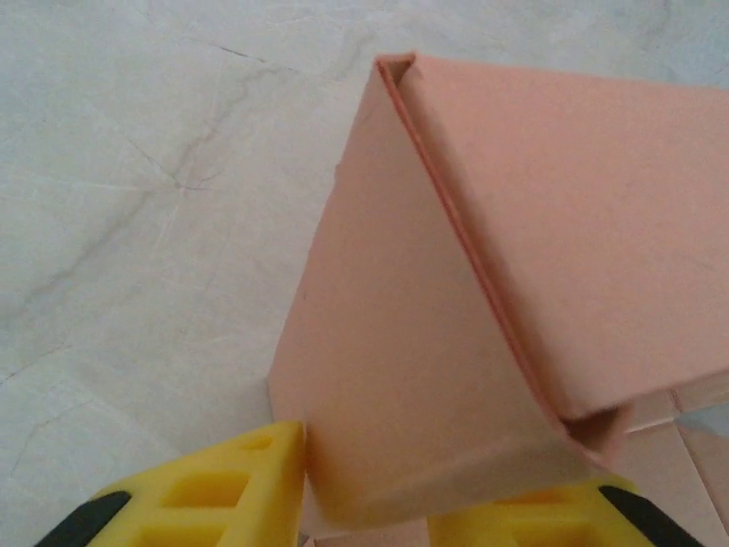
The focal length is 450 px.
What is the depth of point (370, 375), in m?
0.062
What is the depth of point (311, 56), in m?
0.190
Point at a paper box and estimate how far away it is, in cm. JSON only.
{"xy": [517, 267], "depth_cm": 4.0}
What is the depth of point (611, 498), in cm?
6.0
